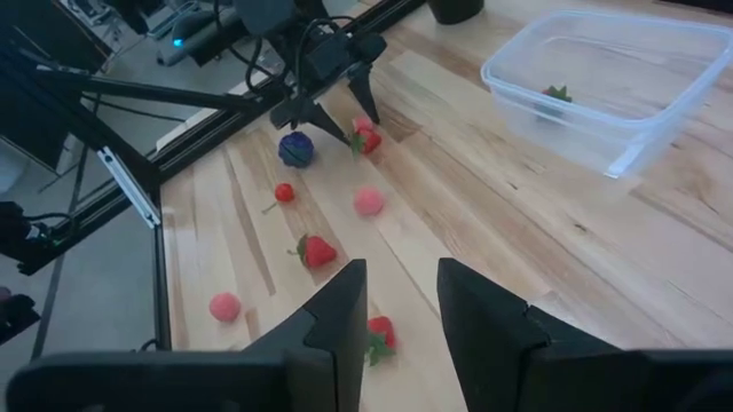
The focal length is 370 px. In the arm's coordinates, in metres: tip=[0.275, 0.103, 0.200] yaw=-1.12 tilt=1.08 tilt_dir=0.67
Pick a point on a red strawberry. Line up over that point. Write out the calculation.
Red strawberry: pixel (316, 253)
Where the gripper would land: (495, 410)
Gap right in the picture ~ -0.154 m
Gap up in the picture ~ 0.159 m
Picture right, in the arm's axes = (cos(yaw), sin(yaw)) = (cos(-1.12), sin(-1.12)) = (0.436, -0.900)
Picture up, in the arm's axes = (-sin(yaw), cos(yaw)) = (0.900, 0.436)
Move = gap right * picture right + gap up * picture up = -0.154 * (0.436, -0.900) + 0.159 * (0.900, 0.436) = (0.076, 0.208) m
New position = tip + move = (0.275, 0.103) + (0.076, 0.208) = (0.351, 0.311) m
Distance to move = sqrt(0.076**2 + 0.208**2) = 0.221 m
Lined up before the move (within 0.02 m)? 0.221 >= 0.02, so no
